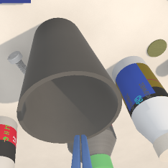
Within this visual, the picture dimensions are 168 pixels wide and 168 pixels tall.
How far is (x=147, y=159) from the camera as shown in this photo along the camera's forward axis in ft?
1.444

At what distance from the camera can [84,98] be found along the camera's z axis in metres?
0.184

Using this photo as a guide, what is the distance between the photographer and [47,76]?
0.372 ft

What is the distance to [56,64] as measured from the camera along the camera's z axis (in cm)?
12.2

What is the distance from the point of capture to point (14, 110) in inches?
10.54

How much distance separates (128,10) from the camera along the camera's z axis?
0.209 metres

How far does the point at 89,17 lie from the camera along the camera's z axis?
205 mm

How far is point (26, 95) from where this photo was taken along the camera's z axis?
0.390ft
